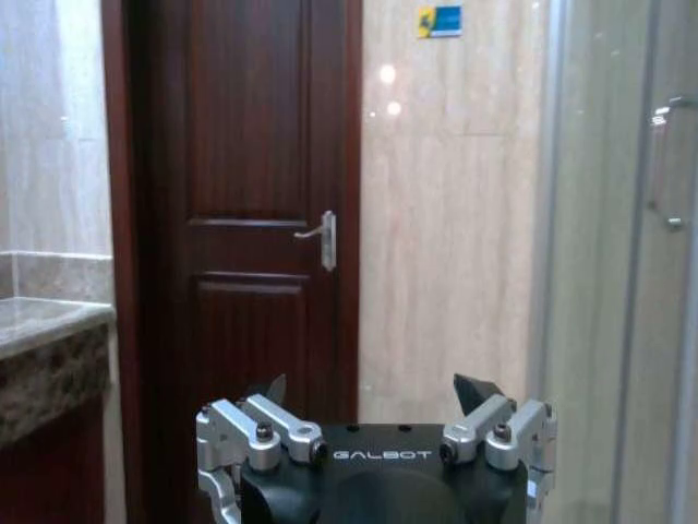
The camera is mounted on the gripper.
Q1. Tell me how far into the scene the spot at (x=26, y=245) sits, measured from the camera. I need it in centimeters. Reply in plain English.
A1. From the viewpoint of this photo, the spot at (x=26, y=245) is 121.8 centimeters away.

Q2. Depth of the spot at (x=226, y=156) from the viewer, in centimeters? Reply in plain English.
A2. Relative to the camera, the spot at (x=226, y=156) sits at a depth of 122.6 centimeters.

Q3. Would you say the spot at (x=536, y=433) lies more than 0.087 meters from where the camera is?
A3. yes

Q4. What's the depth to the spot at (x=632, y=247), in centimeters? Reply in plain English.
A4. Relative to the camera, the spot at (x=632, y=247) sits at a depth of 63.7 centimeters.

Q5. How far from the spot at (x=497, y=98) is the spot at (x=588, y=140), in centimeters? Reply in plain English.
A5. A string stretched from the spot at (x=588, y=140) to the spot at (x=497, y=98) would measure 25.5 centimeters.

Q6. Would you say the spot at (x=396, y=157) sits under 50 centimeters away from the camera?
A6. no

